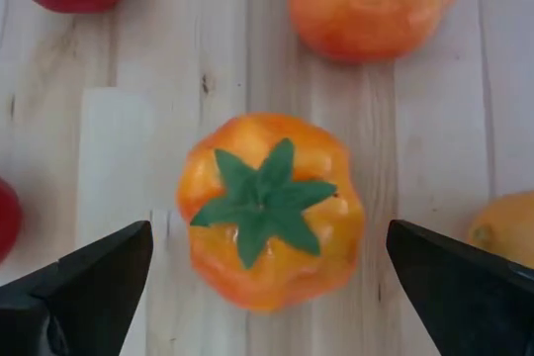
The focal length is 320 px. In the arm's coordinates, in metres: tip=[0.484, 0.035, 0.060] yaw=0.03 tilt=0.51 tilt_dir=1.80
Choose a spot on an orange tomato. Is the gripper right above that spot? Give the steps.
Orange tomato: at (289, 275)
Going straight down, the gripper lands at: (270, 237)
Offset right in the picture ≈ 0.007 m
Offset up in the picture ≈ -0.013 m
Picture right, in the arm's axes = (cos(yaw), sin(yaw)) = (cos(0.03), sin(0.03)) = (1.000, 0.030)
Picture up, in the arm's axes = (-sin(yaw), cos(yaw)) = (-0.030, 1.000)
Move = offset right · picture right + offset up · picture up = 0.007 · (1.000, 0.030) + (-0.013) · (-0.030, 1.000) = (0.007, -0.013) m
New position = tip + move = (0.484, 0.035) + (0.007, -0.013) = (0.491, 0.022) m
Distance to move = √(0.007² + (-0.013)²) = 0.015 m
Lined up (within 0.02 m)? 0.015 < 0.02, so yes
